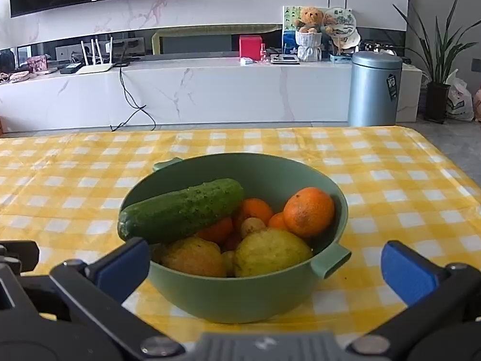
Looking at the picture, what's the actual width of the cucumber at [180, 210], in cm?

The true width of the cucumber at [180, 210] is 3.8cm.

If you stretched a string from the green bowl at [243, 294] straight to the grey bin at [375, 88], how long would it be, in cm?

From the green bowl at [243, 294] to the grey bin at [375, 88] it is 153.6cm.

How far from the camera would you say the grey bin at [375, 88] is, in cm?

Looking through the camera, the grey bin at [375, 88] is about 161.7cm away.

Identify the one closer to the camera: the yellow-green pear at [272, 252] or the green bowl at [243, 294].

From the camera's viewpoint, the closer of the yellow-green pear at [272, 252] and the green bowl at [243, 294] is the green bowl.

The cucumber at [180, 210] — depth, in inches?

The depth of the cucumber at [180, 210] is 10.8in.

